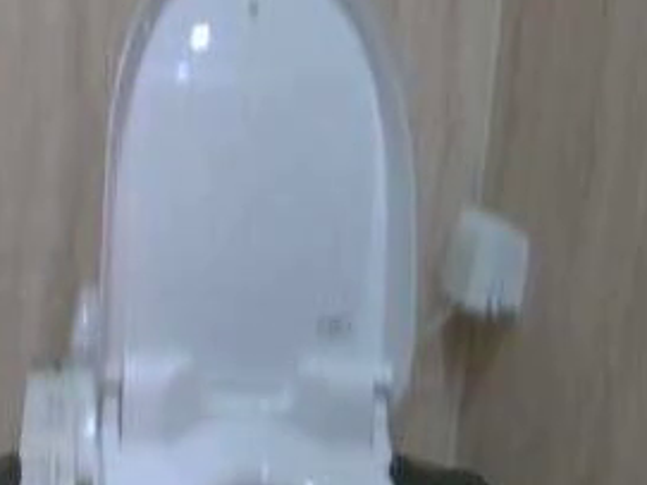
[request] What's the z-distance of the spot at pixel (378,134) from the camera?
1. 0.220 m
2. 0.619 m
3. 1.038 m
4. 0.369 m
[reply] 3. 1.038 m
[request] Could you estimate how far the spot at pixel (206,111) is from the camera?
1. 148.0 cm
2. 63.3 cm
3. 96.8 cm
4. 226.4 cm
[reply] 3. 96.8 cm
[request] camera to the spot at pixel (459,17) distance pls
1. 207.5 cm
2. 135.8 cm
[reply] 2. 135.8 cm
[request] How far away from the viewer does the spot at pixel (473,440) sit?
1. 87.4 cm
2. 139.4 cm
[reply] 2. 139.4 cm
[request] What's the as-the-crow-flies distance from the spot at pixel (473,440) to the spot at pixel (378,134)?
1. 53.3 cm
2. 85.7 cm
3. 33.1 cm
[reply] 1. 53.3 cm
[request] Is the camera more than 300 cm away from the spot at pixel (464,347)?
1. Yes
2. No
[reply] 2. No
